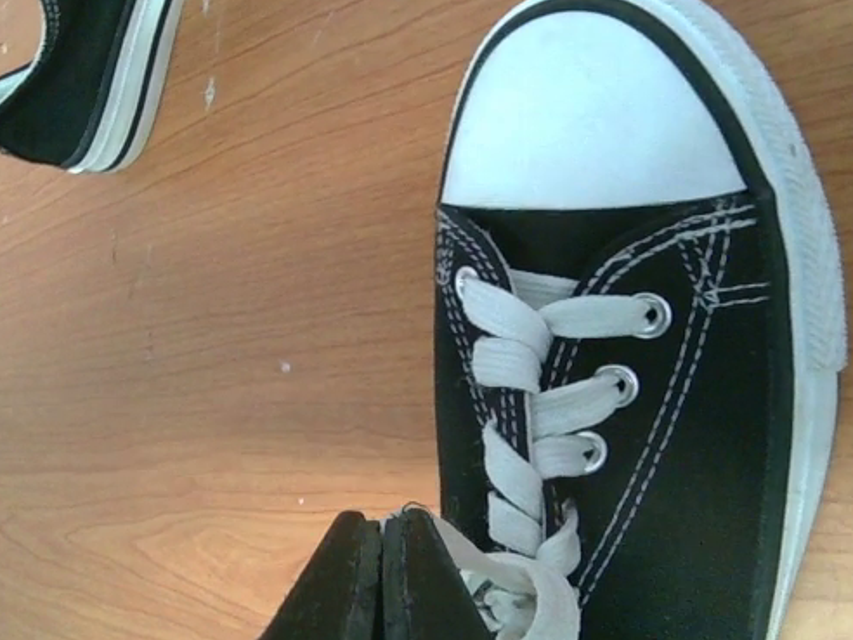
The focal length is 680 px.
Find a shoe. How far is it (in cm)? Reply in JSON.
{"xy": [640, 337], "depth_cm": 14.1}
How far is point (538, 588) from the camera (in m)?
0.130
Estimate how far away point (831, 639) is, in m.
0.147
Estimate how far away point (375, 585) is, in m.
0.076
